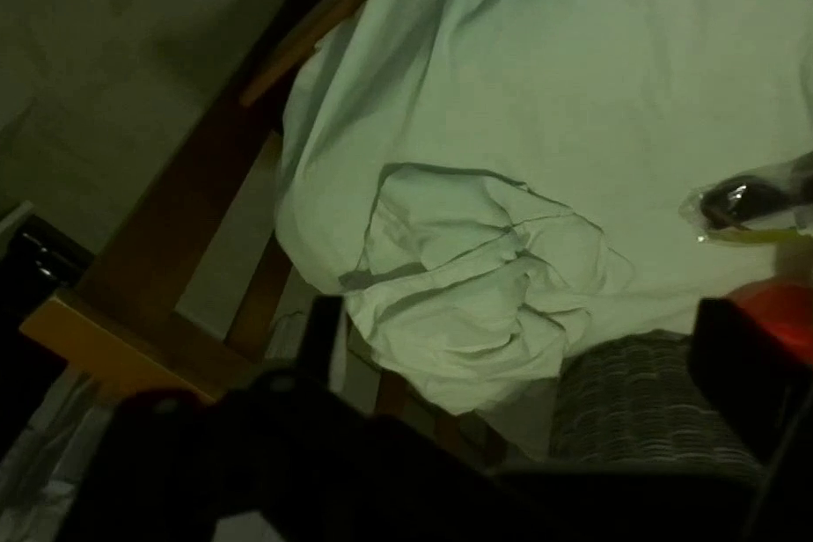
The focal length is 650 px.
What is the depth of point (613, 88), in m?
0.481
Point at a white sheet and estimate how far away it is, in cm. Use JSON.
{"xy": [567, 71], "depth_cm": 48.1}
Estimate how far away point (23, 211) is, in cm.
166.3
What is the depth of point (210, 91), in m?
1.404
